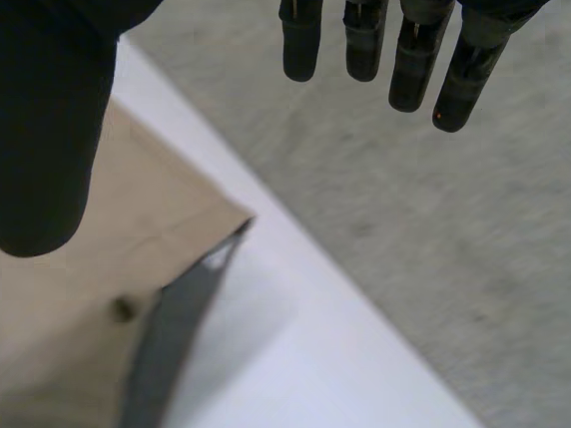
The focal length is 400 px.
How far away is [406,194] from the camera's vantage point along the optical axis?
55.9cm

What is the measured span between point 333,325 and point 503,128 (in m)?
0.33

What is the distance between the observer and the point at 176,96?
0.67 m

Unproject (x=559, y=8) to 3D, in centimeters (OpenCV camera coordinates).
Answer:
(32.1, -24.1, 45.8)

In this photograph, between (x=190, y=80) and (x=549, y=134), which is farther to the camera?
(x=190, y=80)

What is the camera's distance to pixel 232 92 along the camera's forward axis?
0.65 m

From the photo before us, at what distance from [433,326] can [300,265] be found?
21.6cm

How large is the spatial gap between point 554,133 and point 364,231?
10.64 inches

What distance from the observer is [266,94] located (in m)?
0.62

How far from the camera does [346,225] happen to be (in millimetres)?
601

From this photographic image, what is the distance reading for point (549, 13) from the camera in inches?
18.21

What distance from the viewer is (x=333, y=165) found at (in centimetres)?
59.6

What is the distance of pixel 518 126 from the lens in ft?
1.61

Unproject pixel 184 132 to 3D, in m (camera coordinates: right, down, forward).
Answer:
(-0.159, -0.128, 0.617)

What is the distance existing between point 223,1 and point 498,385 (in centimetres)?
71.4

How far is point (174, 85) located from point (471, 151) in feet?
1.63

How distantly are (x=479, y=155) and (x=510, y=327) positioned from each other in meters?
0.24

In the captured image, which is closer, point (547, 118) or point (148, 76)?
point (547, 118)

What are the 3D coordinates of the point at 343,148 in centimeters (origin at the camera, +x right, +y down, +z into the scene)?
(8.7, -9.8, 58.6)

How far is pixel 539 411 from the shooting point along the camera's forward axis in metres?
0.53
